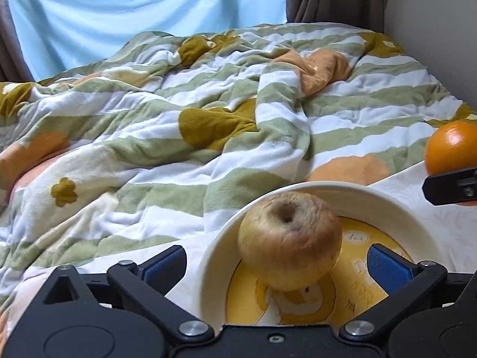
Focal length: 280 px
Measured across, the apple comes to 6.9 cm.
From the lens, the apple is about 17.0 cm away.
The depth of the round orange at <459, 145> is 13.7 cm.
